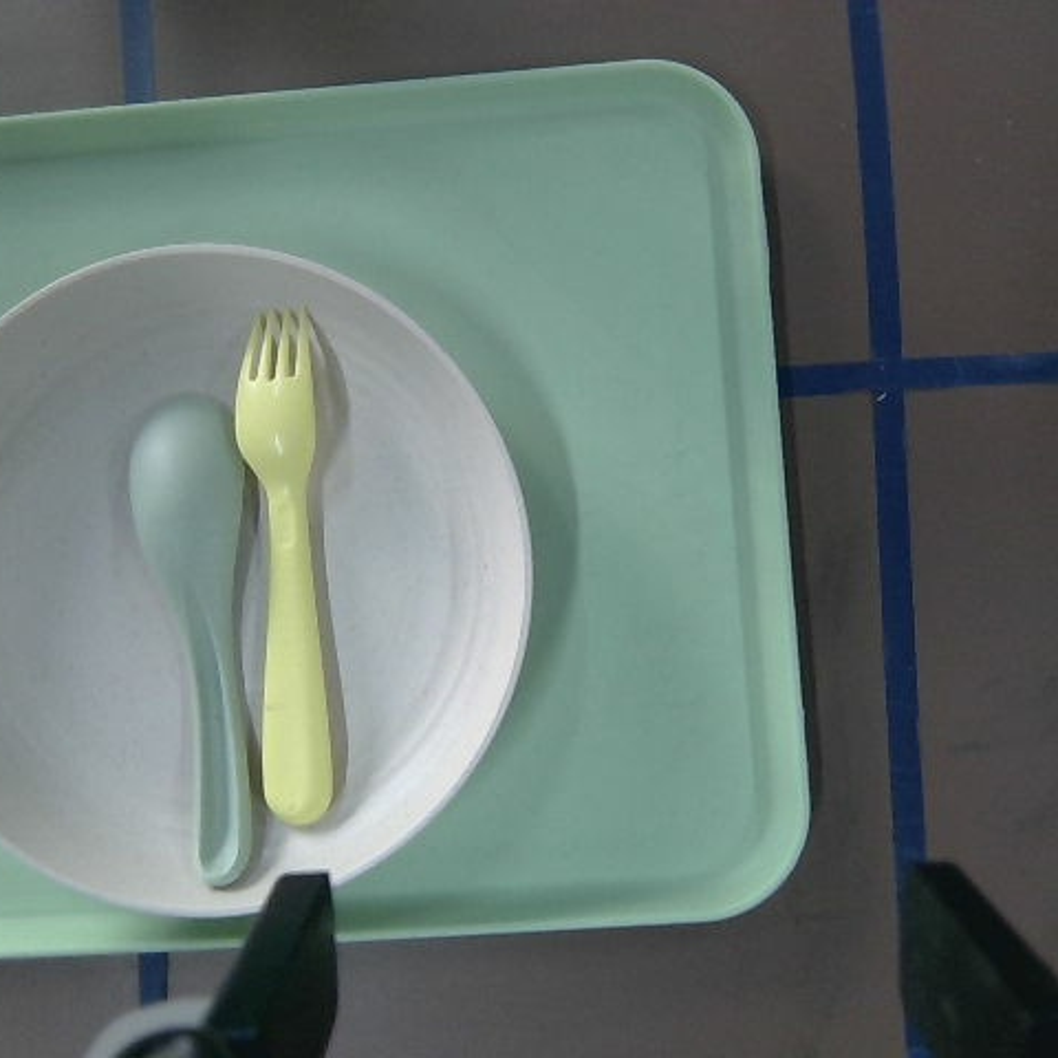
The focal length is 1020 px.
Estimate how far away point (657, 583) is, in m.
0.325
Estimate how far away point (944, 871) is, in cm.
14.5
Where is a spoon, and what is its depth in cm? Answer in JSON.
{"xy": [186, 463], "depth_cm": 31.1}
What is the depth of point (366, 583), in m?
0.325
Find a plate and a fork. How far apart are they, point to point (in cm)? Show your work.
Plate: pixel (29, 633), depth ≈ 32.8 cm
Fork: pixel (274, 424), depth ≈ 31.0 cm
Difference in the image plane ≈ 10.5 cm
Depth difference = 32.8 − 31.0 = 1.8 cm
Total distance = √(difference in the image plane² + depth difference²) = √(10.5² + 1.8²) = 10.7 cm
